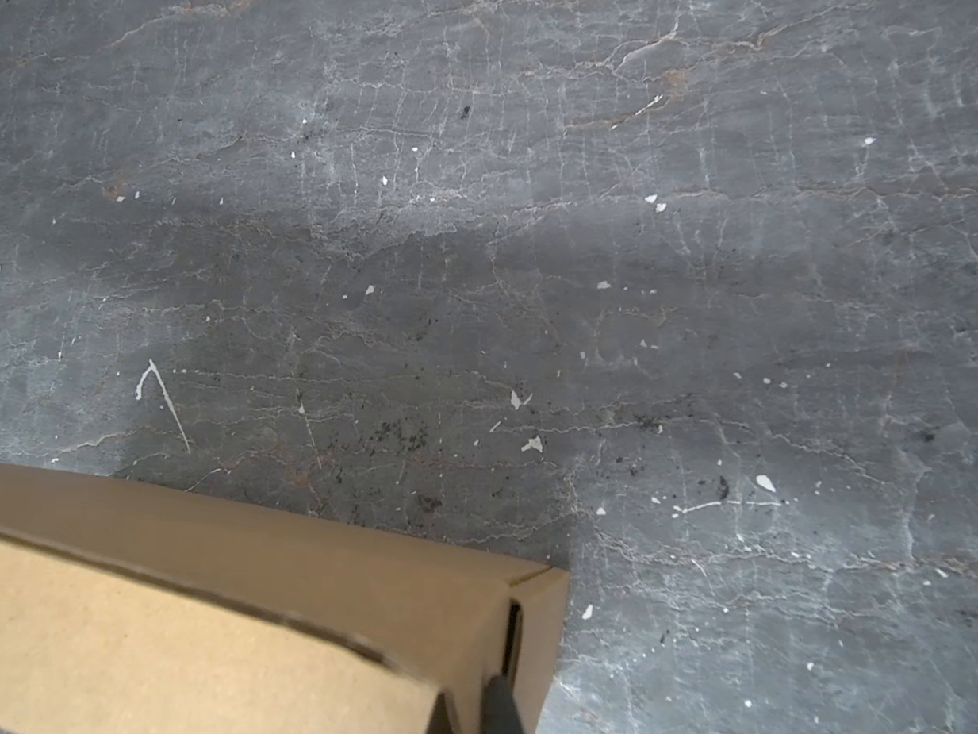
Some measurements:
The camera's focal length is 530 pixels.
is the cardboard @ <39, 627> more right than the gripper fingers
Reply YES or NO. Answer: NO
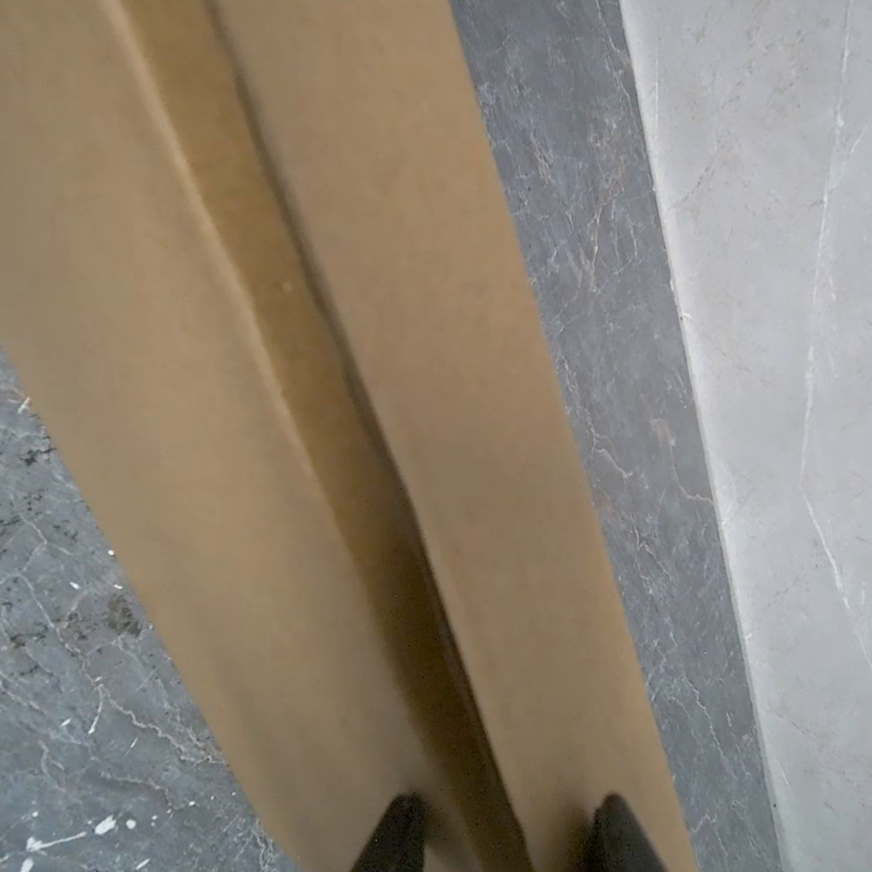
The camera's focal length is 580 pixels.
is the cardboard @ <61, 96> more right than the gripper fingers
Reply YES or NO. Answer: NO
